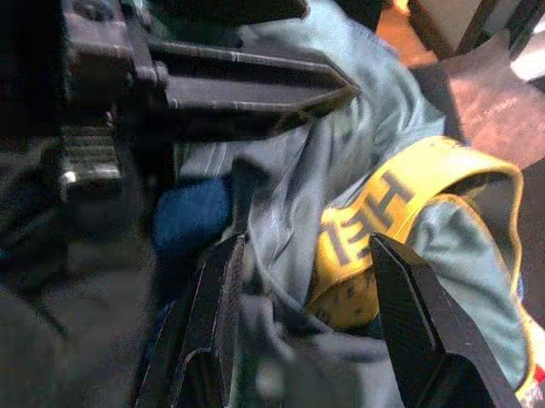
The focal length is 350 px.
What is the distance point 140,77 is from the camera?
0.245 ft

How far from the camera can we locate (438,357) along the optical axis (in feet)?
0.225

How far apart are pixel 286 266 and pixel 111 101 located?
89 mm

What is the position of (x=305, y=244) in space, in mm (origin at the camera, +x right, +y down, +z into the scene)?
(12, 19, 138)

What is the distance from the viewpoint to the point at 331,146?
14.4cm

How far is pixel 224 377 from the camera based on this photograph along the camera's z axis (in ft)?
0.240

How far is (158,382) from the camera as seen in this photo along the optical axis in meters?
0.063

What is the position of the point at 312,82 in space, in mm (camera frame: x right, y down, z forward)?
(13, -41, 121)

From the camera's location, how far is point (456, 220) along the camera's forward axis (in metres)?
0.122

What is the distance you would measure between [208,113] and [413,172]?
83mm

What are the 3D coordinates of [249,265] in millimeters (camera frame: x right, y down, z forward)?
(-10, 26, 134)

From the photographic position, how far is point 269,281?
131mm

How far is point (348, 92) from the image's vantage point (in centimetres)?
13.3

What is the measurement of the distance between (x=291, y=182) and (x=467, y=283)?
74 mm

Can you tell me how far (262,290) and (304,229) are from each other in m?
0.029

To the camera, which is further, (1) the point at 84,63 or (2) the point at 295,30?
(2) the point at 295,30

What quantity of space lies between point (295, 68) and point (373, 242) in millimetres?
65

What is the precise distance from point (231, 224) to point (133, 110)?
0.250 feet

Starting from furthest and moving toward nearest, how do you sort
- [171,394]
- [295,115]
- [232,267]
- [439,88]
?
[439,88]
[295,115]
[232,267]
[171,394]

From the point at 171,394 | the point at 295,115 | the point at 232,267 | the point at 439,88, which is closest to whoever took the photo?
the point at 171,394

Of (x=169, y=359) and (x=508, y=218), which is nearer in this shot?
(x=169, y=359)

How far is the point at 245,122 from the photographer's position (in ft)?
0.331

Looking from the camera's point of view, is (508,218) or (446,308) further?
(508,218)
